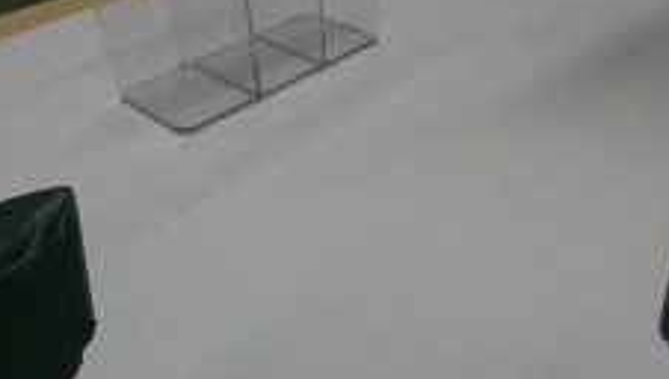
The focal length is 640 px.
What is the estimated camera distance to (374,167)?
25.6cm

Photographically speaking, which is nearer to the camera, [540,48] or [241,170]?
[241,170]

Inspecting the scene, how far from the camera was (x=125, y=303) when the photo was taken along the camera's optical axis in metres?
0.20

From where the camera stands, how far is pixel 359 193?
243mm

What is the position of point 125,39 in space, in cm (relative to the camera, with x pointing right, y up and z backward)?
(-9.0, 6.4, -28.4)

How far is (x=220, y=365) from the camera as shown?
7.05 inches

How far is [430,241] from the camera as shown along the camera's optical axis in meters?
0.22

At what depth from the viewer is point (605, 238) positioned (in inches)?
8.48

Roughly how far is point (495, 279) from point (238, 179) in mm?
108

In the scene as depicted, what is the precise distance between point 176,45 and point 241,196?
0.07 metres

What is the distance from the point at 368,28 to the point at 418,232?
156mm

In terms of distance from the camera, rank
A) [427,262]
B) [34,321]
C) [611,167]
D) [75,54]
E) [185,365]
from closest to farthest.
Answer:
[34,321], [185,365], [427,262], [611,167], [75,54]

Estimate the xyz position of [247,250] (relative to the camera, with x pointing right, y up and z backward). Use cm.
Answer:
(-3.0, -2.1, -22.0)

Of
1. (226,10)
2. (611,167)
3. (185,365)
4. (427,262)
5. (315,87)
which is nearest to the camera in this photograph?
(185,365)

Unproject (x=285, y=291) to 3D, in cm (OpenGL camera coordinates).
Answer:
(-1.5, -3.2, -20.2)

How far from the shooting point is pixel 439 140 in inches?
10.64

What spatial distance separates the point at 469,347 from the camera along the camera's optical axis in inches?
7.06

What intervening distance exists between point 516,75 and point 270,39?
11.8cm

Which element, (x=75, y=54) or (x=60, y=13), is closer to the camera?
(x=75, y=54)

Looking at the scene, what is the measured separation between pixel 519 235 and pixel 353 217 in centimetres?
5.8

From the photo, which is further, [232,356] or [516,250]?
[516,250]

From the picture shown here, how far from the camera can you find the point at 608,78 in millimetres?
308

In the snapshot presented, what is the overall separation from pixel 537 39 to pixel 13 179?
0.26 meters
